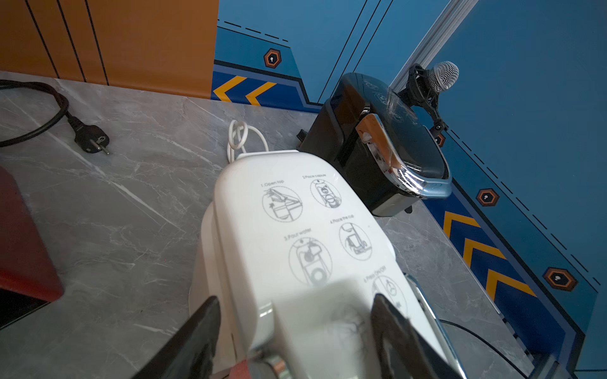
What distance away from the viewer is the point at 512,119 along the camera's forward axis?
19.93 inches

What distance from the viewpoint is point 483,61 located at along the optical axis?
54.5cm

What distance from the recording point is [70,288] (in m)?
0.239

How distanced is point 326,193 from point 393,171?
11.6 centimetres

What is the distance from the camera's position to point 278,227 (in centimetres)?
10.8

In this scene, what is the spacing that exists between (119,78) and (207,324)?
559 mm

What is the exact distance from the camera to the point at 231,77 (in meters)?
0.525

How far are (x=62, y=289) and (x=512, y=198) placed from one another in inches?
32.76

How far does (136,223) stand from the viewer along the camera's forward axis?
0.985ft

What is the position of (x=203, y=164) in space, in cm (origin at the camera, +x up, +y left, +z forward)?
(3.8, 17.4, 39.8)

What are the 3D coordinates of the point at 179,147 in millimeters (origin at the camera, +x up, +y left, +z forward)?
(69, 220, 399)

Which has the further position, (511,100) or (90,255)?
(511,100)

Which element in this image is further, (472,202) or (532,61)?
(472,202)

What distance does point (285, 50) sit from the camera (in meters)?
0.526

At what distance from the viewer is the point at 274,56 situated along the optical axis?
526 mm

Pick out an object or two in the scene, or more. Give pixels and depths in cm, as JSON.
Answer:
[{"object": "white coffee machine", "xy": [296, 230], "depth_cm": 10.9}]

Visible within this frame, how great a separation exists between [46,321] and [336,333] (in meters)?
0.314

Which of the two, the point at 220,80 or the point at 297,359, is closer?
the point at 297,359
